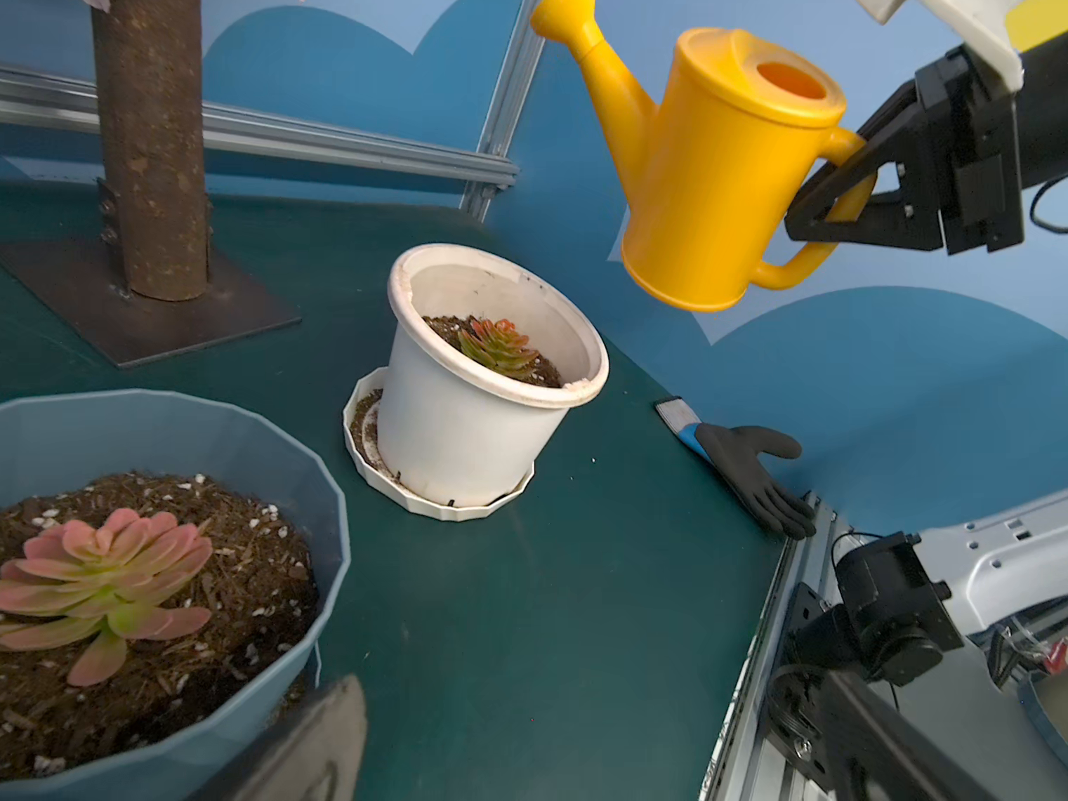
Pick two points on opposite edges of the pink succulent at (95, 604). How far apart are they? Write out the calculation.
Physical size ≈ 5.3 cm
Endpoints: (53, 526), (125, 658)
Size in pixels = √((125 − 53)² + (658 − 526)²) = 150 px
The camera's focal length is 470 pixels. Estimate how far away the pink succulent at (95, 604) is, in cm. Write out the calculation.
Distance from the camera = focal length × physical size / size in pixels = 470 × 5.3 / 150 = 16.6 cm
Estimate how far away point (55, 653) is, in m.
0.157
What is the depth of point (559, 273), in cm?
77.6
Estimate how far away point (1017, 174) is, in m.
0.205
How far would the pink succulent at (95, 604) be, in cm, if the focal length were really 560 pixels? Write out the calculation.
Distance from the camera = focal length × physical size / size in pixels = 560 × 5.3 / 150 = 19.8 cm
